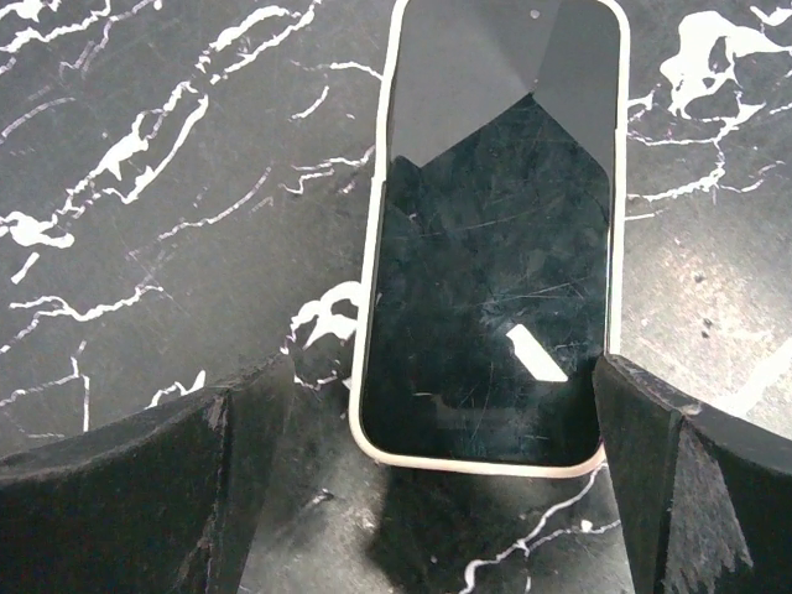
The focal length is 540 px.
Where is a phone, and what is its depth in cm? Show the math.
Position in the image: (489, 322)
Opposite edges: (368, 225), (622, 241)
Span in the image = sqrt((622 - 368)^2 + (241 - 225)^2) = 255 px
Physical span: about 8.1 cm
Distance = focal length * physical span / span in the image = 540 * 8.1 / 255 = 17.2 cm
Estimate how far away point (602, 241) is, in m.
0.17
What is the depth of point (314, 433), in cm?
16.3
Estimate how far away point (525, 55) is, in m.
0.18
